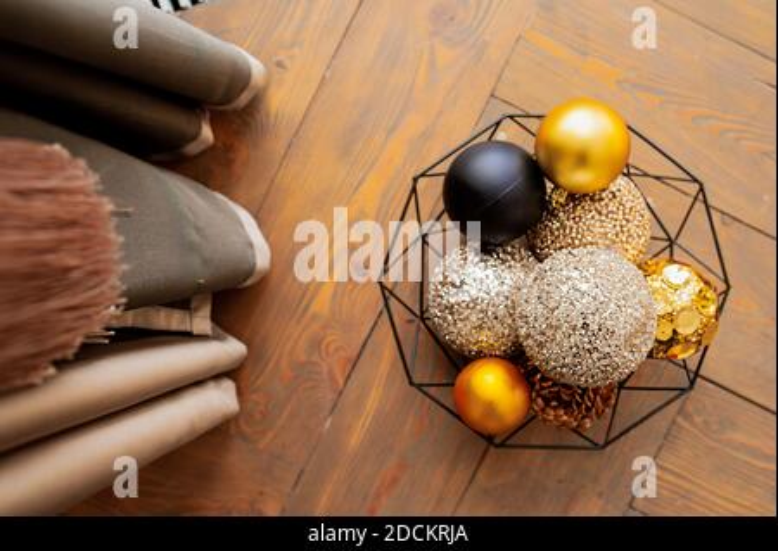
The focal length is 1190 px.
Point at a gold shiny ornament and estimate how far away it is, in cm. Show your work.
Location: (595, 221)
Endpoints: (529, 232), (650, 216)
Apparent size = √((650 − 529)² + (232 − 216)²) = 122 px
Physical size ≈ 9.5 cm
Depth = focal length × physical size / apparent size = 1190 × 9.5 / 122 = 92.7 cm
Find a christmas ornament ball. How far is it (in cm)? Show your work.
Location: (586, 316)
Endpoints: (562, 251), (609, 382)
Apparent size = √((609 − 562)² + (382 − 251)²) = 139 px
Physical size ≈ 10.1 cm
Depth = focal length × physical size / apparent size = 1190 × 10.1 / 139 = 86.5 cm
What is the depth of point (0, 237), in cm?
72.2
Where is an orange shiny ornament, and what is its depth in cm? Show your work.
Location: (583, 145)
Endpoints: (545, 173), (621, 118)
Apparent size = √((621 − 545)² + (173 − 118)²) = 94 px
Physical size ≈ 7.0 cm
Depth = focal length × physical size / apparent size = 1190 × 7.0 / 94 = 88.6 cm
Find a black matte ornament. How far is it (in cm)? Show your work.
Location: (495, 190)
Endpoints: (450, 166), (542, 215)
Apparent size = √((542 − 450)² + (215 − 166)²) = 104 px
Physical size ≈ 7.8 cm
Depth = focal length × physical size / apparent size = 1190 × 7.8 / 104 = 89.2 cm
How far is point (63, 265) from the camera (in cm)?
75.1
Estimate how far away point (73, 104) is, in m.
0.899
